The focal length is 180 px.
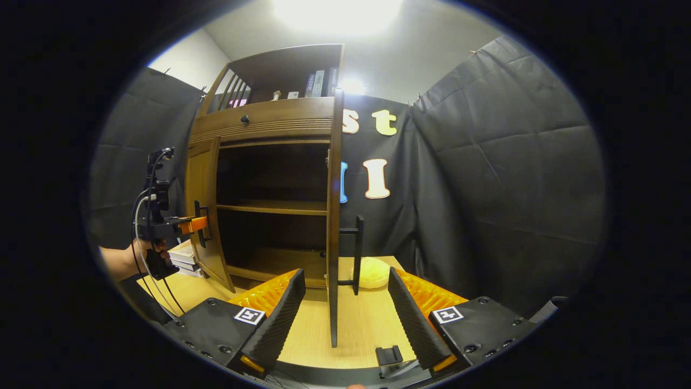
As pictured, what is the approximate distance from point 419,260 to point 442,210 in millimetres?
408

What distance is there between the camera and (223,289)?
482 mm

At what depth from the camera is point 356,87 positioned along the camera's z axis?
1380 millimetres

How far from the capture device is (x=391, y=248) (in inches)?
51.66

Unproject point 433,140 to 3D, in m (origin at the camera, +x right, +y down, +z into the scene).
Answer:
(0.557, -0.422, 0.966)

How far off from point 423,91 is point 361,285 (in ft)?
5.952

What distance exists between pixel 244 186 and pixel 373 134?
3.398 feet

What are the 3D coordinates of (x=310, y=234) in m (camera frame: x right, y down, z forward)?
(-0.196, 0.216, 0.901)

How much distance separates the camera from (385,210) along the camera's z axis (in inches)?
51.21

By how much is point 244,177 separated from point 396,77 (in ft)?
5.812

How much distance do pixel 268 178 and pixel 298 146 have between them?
0.439 meters

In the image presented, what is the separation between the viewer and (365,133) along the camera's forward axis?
4.259 ft

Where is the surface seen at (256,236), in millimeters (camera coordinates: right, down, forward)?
(-521, 248, 892)

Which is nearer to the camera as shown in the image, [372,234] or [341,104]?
[341,104]

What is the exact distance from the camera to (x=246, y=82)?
66.8 cm

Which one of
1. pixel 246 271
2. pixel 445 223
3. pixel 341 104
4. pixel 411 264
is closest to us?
pixel 341 104

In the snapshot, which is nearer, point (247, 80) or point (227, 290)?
point (227, 290)

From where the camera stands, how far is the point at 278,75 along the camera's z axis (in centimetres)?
67.0

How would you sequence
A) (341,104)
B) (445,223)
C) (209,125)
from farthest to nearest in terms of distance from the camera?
1. (445,223)
2. (209,125)
3. (341,104)

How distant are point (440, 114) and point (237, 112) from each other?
108.4 cm

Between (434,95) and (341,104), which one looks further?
(434,95)

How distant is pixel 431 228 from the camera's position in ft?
3.135

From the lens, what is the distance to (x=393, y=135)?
1298 millimetres
